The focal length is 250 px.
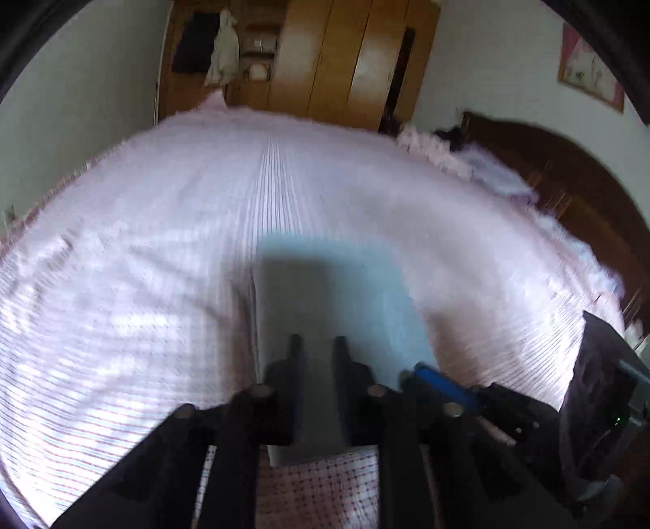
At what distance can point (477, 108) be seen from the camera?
131.9 centimetres

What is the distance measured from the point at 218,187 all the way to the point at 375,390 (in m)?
0.396

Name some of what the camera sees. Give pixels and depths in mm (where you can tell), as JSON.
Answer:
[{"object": "pink checked bedspread", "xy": [163, 244], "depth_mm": 250}, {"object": "dark box", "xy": [601, 387]}, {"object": "dark headboard", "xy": [569, 183]}, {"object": "wooden wardrobe", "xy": [345, 61]}, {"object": "light blue pants", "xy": [345, 285]}]

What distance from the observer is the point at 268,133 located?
2.478 ft

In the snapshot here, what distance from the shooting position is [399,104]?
201.5 cm

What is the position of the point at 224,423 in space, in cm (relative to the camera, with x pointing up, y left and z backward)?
(-4.4, 2.7, -6.3)

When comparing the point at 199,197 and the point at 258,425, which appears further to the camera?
the point at 199,197

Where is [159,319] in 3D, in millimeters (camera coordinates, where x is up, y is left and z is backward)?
(-36, 134, -185)

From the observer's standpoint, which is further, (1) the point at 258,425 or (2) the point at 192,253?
(2) the point at 192,253

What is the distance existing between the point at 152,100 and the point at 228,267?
3.183m

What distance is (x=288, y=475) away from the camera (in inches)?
4.85

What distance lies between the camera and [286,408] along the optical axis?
0.249 ft

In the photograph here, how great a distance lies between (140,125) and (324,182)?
275.5 cm

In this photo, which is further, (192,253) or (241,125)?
(241,125)

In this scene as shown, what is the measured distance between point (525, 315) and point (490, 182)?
1.065 m

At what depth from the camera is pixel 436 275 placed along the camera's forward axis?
31.4 cm

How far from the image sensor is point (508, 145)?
1.087 metres

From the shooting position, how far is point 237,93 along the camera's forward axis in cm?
210.0
